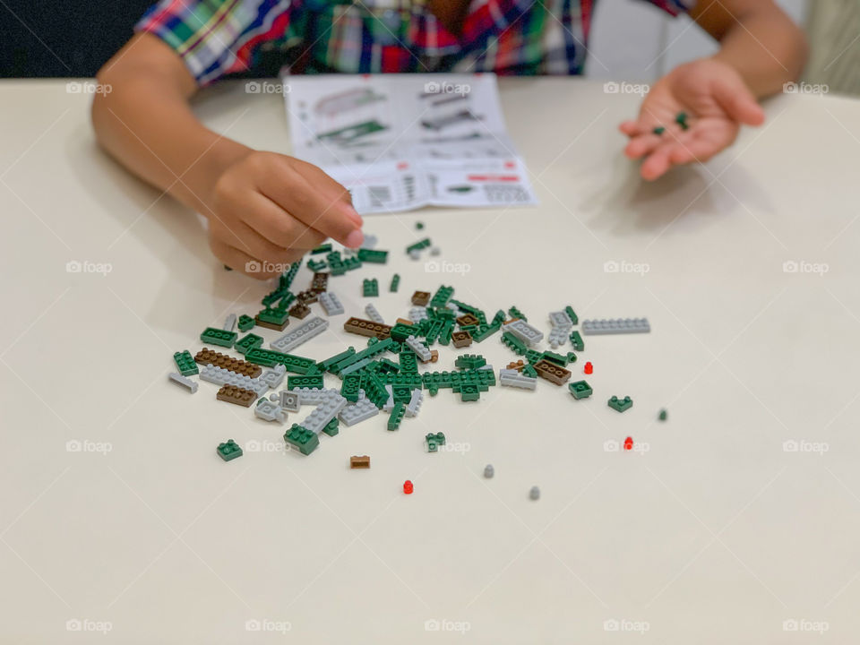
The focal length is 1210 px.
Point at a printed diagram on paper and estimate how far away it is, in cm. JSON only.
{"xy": [408, 139], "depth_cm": 72.1}
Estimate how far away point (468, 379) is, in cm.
55.5
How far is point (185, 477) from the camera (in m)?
0.510
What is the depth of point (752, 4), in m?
0.760
